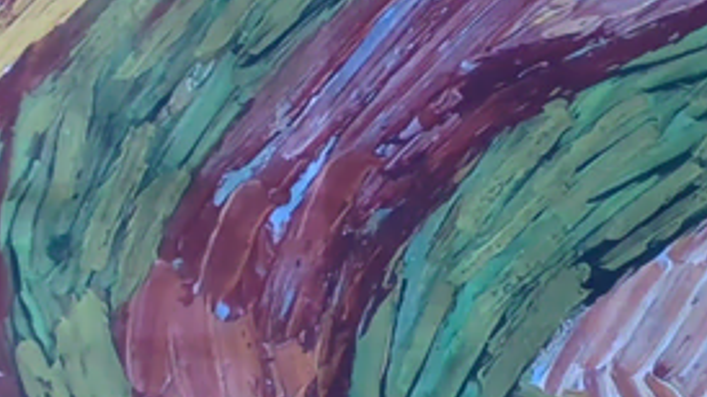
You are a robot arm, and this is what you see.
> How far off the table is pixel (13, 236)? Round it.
Approximately 0.00 m.
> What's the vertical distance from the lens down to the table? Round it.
Approximately 0.43 m.
